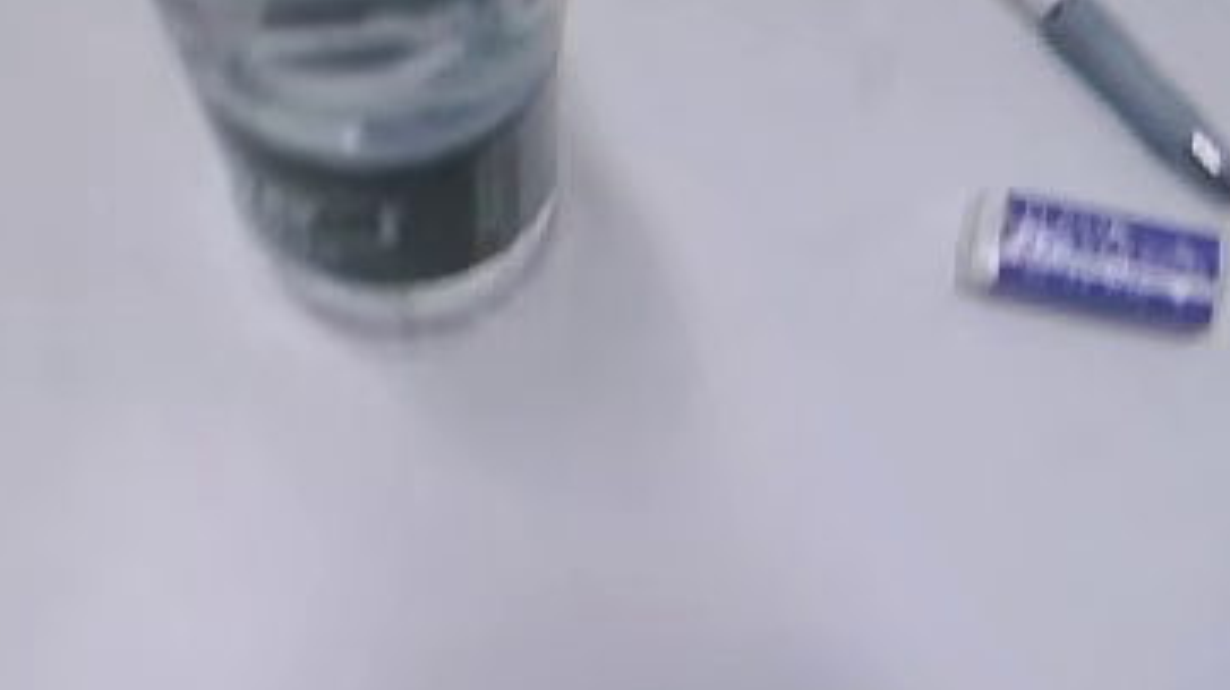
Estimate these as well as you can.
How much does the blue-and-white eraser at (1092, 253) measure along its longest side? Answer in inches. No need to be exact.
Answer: Roughly 2 in.
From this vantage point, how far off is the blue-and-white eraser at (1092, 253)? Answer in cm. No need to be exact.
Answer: Estimated at 32 cm.
